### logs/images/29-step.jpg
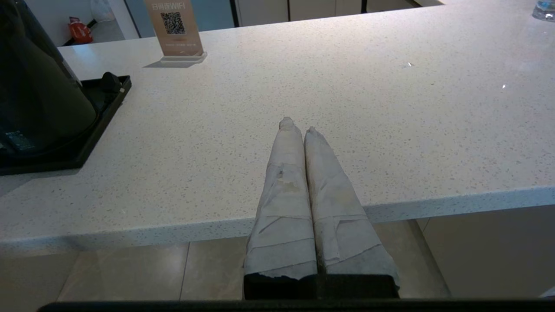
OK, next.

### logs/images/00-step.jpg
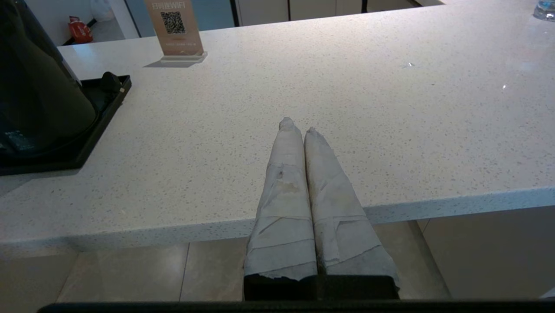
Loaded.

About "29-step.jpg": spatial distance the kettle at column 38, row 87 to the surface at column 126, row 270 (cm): 114.4
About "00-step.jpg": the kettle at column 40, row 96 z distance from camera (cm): 35.6
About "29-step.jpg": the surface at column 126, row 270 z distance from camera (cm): 124.4
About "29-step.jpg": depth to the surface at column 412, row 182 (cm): 32.2
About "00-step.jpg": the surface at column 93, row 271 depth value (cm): 125.5
